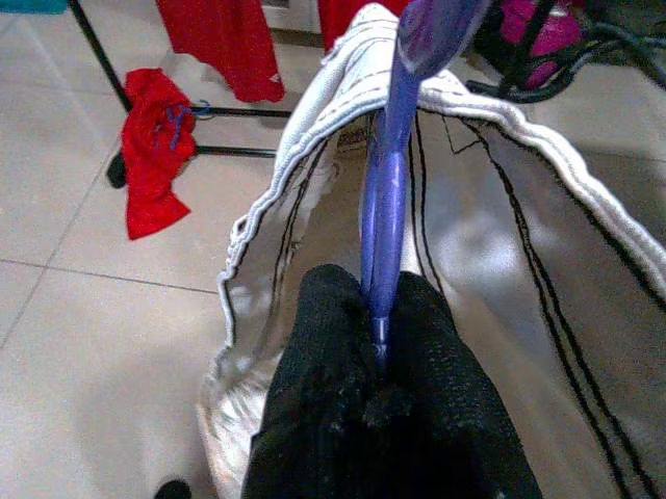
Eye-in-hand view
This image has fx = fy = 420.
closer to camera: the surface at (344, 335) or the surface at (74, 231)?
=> the surface at (344, 335)
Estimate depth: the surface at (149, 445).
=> approximately 714 millimeters
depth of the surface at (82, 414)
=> approximately 736 millimeters
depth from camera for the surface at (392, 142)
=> approximately 70 millimeters
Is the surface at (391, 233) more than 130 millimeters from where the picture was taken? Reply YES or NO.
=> NO
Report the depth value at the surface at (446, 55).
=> approximately 56 millimeters
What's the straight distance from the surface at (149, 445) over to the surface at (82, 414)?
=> approximately 135 millimeters
